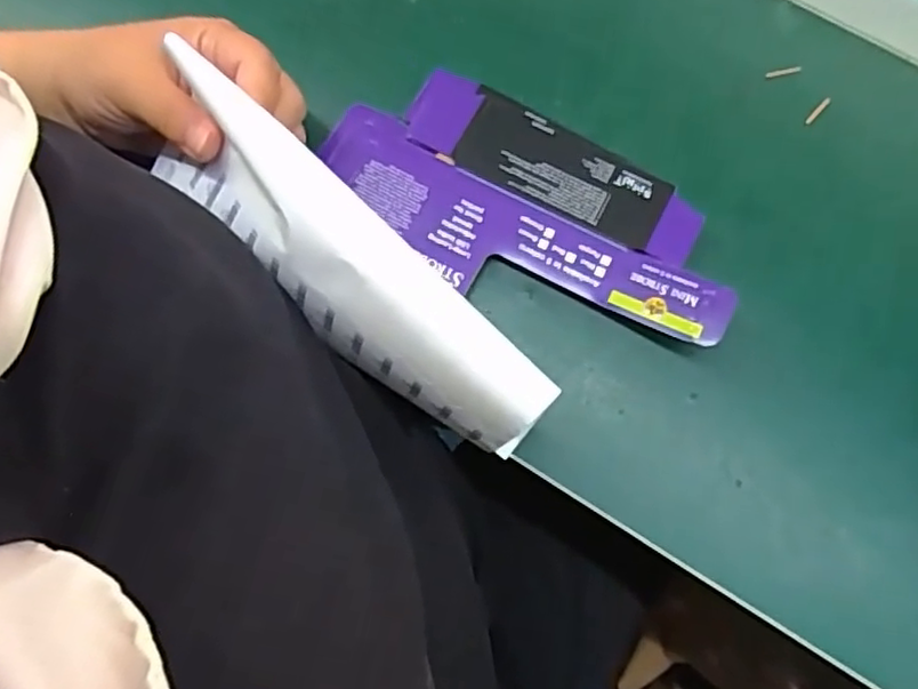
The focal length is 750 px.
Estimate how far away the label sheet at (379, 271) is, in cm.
31.0
